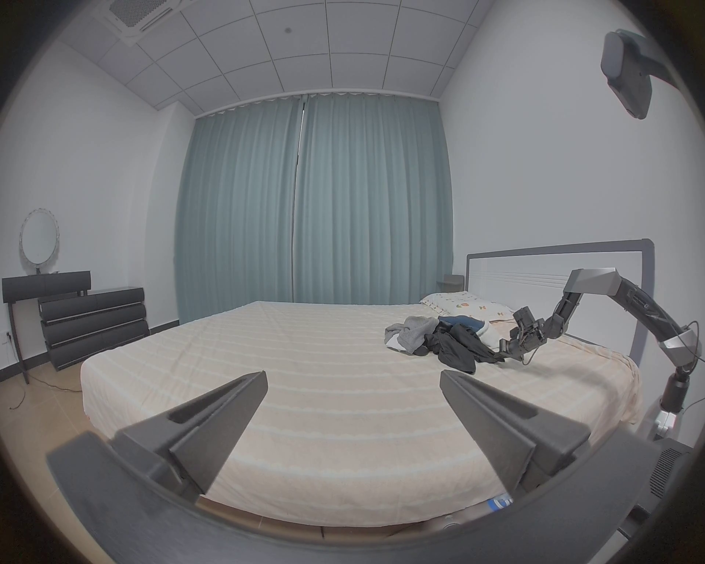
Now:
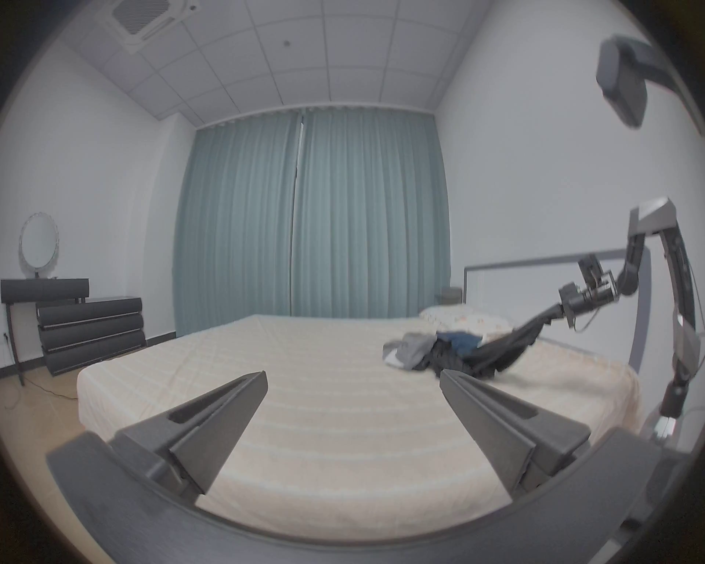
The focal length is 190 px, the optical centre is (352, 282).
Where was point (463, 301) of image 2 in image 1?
[465, 288]
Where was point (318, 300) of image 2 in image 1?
[320, 286]
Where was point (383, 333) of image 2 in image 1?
[385, 318]
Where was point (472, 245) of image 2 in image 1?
[475, 232]
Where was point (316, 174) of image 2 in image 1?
[317, 160]
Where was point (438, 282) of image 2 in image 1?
[440, 268]
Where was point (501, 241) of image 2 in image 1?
[504, 228]
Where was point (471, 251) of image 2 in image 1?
[473, 239]
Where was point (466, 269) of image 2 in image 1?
[469, 256]
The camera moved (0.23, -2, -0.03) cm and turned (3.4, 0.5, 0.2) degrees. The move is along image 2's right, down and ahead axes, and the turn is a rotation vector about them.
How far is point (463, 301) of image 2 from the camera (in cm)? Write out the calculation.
Match in image 1: (465, 288)
Lens distortion: too large to triangulate
Depth ~ 163.4 cm
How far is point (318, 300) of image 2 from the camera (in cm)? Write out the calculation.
Match in image 1: (320, 286)
Lens distortion: small
With the camera's turn undone = (320, 286) rotated by (-3.4, -0.5, -0.2) degrees = (318, 297)
Shift in y = 297 - 300 = -3 px, too small to triangulate
Depth ~ 189.9 cm
